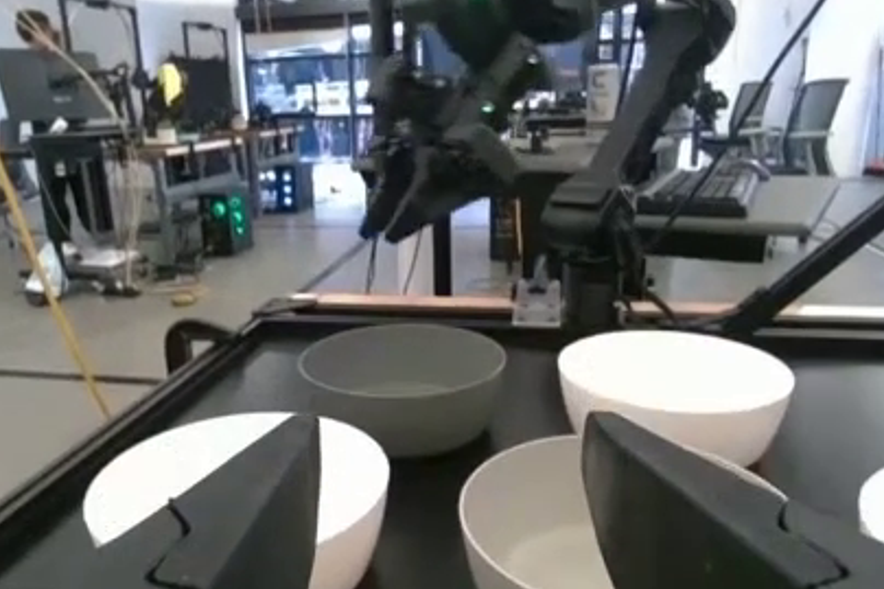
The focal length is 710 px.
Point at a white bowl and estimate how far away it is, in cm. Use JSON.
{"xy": [163, 465], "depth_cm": 42.7}
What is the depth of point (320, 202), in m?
6.20
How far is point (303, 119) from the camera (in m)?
5.50
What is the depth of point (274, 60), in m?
5.38
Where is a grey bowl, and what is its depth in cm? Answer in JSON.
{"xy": [401, 377], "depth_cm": 63.9}
